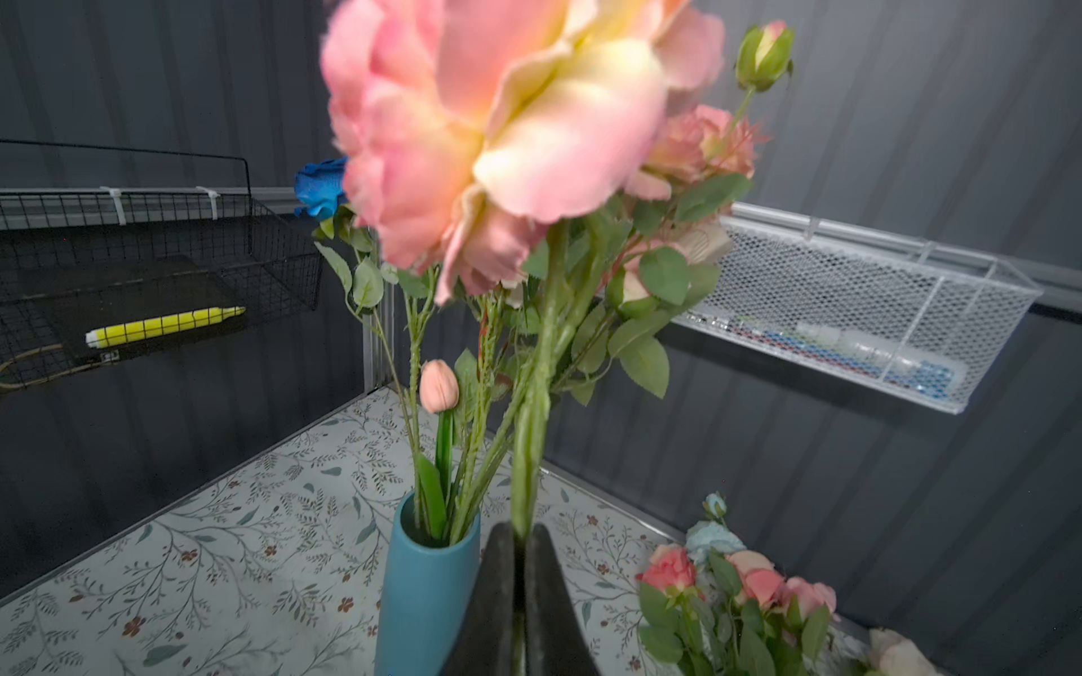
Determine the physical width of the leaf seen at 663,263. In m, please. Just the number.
0.031
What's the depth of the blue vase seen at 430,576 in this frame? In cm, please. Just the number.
29.4
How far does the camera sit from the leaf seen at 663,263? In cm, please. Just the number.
24.5
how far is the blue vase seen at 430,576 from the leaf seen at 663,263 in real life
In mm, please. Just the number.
277
